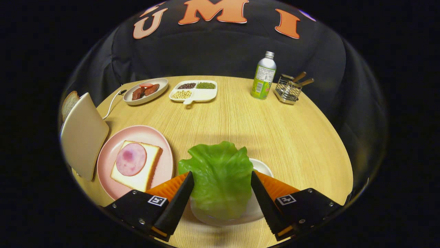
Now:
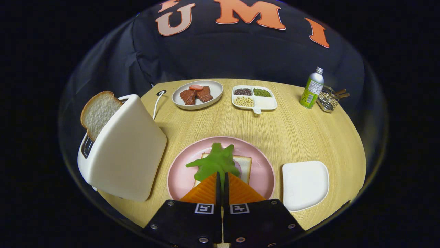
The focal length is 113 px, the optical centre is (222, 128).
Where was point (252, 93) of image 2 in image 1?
[194, 87]
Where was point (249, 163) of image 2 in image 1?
[156, 152]
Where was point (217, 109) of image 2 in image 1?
[156, 103]
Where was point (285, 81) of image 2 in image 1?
[244, 76]
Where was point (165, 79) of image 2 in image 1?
[133, 80]
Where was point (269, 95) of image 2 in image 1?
[213, 87]
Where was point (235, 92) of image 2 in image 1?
[178, 87]
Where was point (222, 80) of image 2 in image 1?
[176, 77]
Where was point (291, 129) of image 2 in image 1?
[225, 120]
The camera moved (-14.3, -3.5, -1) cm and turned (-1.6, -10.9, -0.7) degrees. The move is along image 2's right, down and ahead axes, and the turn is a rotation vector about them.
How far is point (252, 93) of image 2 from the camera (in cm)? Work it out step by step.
In image 1: (194, 87)
Lens distortion: too large to triangulate
Depth: about 40.5 cm
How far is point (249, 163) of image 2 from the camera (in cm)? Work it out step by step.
In image 1: (156, 152)
Lens distortion: too large to triangulate
Depth: about 21.1 cm
